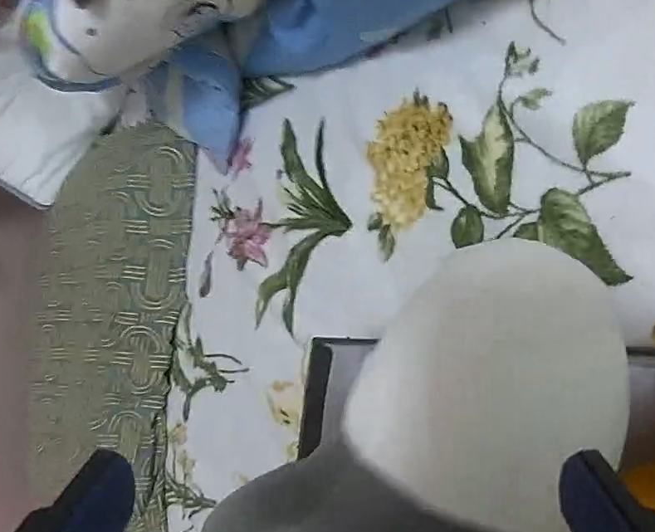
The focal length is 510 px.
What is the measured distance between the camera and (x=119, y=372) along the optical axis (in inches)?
23.21

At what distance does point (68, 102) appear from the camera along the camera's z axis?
0.752 meters

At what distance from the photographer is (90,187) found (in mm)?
681

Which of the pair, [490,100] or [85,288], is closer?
[490,100]

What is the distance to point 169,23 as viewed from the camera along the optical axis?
0.369 m

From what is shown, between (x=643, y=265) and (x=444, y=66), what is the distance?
0.219 meters

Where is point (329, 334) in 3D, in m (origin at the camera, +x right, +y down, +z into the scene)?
(0.001, 0.056, 0.421)

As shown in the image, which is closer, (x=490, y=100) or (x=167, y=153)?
(x=490, y=100)

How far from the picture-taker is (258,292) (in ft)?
1.628

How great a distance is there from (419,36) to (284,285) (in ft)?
0.834

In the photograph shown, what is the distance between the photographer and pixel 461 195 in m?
0.355

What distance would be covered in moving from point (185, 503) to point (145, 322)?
22.1 cm

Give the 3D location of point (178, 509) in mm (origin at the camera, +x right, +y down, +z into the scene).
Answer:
(-178, 280, 528)

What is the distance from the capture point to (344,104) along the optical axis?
1.473 ft

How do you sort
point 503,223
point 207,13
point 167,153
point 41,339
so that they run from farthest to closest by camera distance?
point 41,339 > point 167,153 > point 207,13 > point 503,223

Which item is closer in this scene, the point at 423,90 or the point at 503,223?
the point at 503,223

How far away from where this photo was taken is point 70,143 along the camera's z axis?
74.2cm

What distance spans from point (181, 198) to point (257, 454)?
0.326m

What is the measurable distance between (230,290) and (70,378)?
1.055 ft

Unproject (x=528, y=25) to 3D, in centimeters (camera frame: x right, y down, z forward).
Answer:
(14.9, -18.5, 33.4)

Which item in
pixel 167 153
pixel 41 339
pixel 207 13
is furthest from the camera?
pixel 41 339

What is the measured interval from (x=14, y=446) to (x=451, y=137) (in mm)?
863

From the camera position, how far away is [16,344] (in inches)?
30.85
